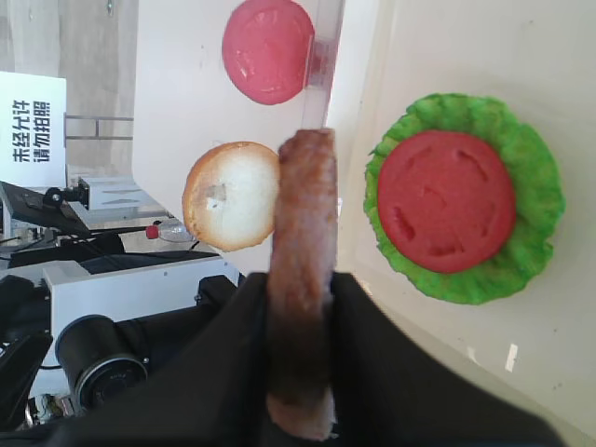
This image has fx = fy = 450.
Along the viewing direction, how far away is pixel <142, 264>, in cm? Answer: 110.0 cm
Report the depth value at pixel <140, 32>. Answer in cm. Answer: 67.2 cm
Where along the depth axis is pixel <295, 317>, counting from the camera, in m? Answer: 0.098 m
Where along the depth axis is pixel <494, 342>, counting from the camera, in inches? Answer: 10.6 in
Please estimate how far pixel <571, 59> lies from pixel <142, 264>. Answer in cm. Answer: 103.4 cm
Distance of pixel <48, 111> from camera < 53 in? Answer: no
